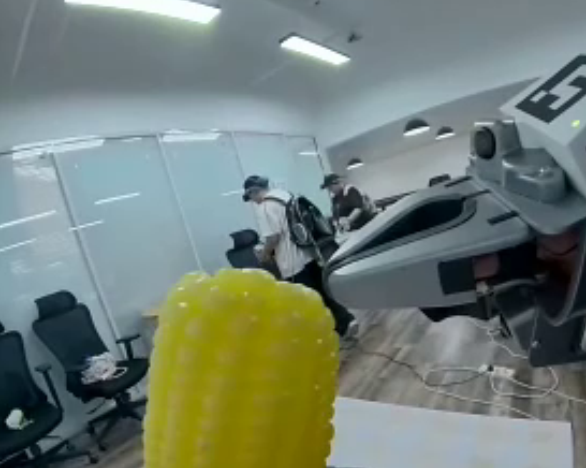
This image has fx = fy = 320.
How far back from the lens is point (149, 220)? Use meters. 2.806 meters, roughly.
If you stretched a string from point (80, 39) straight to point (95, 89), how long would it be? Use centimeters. Best guess: 49.3 centimeters.
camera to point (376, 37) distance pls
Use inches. Roughly 167.3 inches.
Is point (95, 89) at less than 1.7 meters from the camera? No.
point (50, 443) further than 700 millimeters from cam Yes.
